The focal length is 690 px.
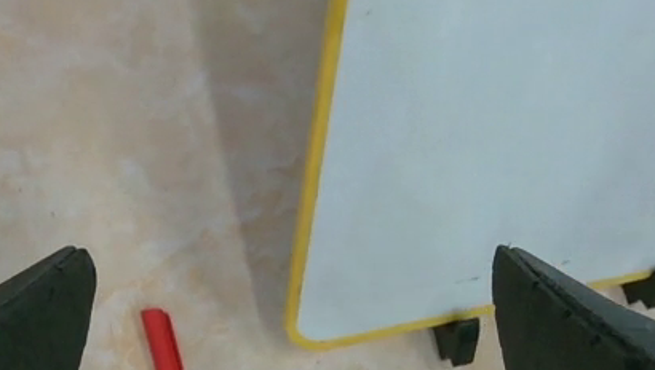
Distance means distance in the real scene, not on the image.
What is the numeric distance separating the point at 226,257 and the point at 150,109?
9.8cm

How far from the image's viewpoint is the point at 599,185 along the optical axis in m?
0.378

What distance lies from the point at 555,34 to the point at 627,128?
3.43 inches

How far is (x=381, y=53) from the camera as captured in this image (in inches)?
10.65

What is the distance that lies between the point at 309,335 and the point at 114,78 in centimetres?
18.5

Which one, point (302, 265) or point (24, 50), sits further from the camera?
point (24, 50)

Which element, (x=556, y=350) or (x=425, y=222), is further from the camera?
(x=425, y=222)

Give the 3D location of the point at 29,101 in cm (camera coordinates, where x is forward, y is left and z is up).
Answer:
(37.1, 16.5, 4.6)

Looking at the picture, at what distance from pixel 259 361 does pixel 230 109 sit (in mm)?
150

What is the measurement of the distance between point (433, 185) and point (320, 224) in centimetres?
5.8

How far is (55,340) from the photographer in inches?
4.77

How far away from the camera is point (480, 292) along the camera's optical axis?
15.30 inches

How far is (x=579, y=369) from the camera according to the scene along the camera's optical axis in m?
0.103

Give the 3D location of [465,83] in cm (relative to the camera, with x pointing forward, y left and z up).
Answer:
(29.7, -5.8, 4.3)

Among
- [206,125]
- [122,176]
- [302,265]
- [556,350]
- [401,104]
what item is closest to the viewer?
[556,350]

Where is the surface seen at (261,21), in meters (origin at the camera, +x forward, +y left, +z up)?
(0.450, 0.044, 0.107)

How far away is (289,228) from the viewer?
401mm

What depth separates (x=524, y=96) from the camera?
316 mm

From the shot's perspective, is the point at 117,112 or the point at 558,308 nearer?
the point at 558,308

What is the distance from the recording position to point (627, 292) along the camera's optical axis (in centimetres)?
45.5

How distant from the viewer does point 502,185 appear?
13.59 inches

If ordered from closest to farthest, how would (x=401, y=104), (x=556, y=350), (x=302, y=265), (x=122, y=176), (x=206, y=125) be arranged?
(x=556, y=350) → (x=401, y=104) → (x=302, y=265) → (x=122, y=176) → (x=206, y=125)

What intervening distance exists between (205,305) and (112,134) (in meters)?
0.109
